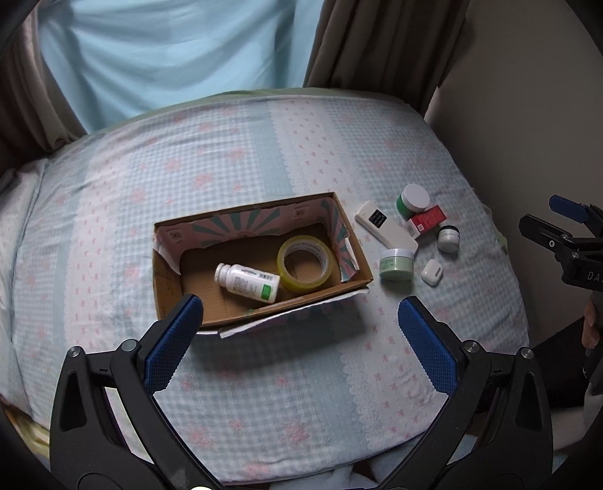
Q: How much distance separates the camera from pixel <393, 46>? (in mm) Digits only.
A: 661
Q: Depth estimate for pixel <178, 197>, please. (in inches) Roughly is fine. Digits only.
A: 20
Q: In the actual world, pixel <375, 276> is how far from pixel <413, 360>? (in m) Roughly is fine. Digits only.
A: 0.20
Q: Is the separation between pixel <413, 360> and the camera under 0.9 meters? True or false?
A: True
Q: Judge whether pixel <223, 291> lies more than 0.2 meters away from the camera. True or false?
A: True
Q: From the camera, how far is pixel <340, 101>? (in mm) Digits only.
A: 754
